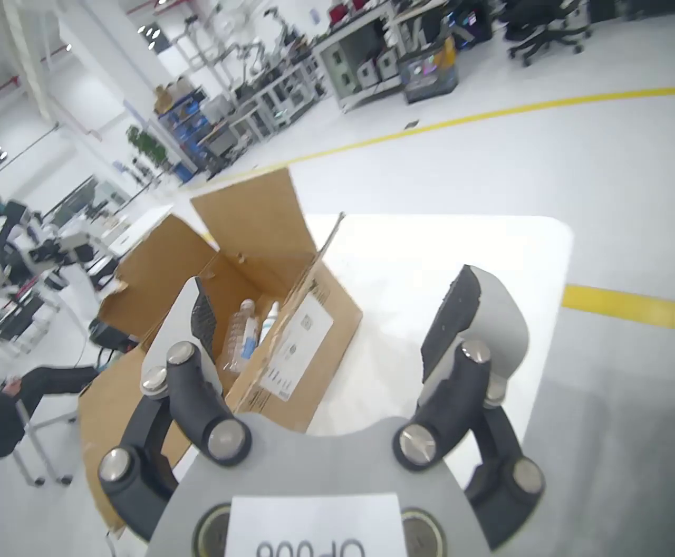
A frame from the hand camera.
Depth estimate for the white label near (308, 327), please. ~348 millimeters
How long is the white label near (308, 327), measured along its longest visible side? ~128 millimeters
